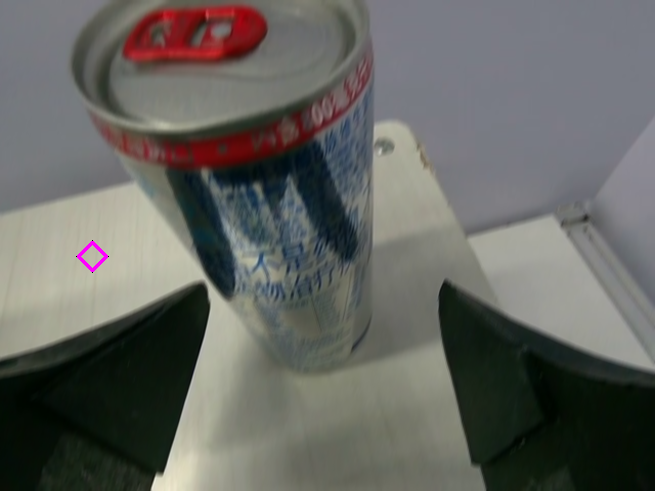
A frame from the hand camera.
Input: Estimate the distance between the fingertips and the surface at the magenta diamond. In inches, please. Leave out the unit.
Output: 5.2
